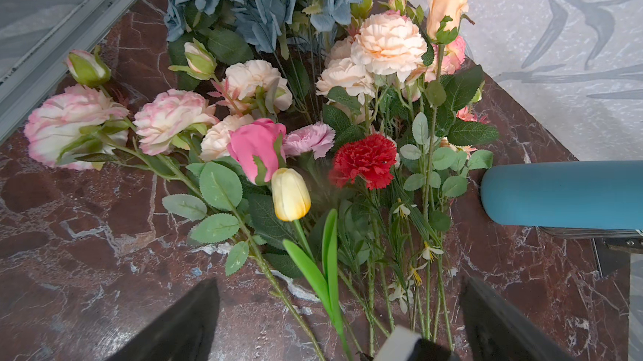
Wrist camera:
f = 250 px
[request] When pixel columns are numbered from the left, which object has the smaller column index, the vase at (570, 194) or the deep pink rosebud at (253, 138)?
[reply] The deep pink rosebud
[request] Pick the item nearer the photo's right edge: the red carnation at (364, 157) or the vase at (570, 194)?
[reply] The vase
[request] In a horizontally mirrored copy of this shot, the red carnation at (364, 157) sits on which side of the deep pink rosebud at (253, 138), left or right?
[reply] Left
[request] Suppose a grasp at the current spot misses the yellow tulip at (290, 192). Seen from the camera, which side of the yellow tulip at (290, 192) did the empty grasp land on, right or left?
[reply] Right
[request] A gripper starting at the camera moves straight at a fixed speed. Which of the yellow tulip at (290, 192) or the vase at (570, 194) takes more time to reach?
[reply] The vase
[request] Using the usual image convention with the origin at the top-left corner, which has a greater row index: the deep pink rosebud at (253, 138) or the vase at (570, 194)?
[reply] The vase
